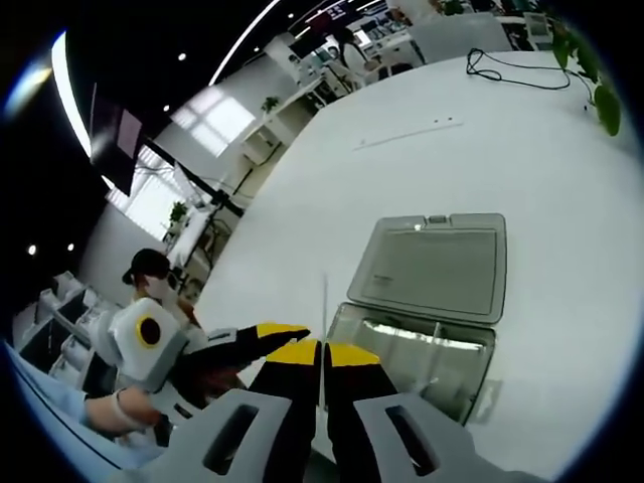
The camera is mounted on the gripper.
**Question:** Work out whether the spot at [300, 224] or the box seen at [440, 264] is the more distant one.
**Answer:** spot at [300, 224]

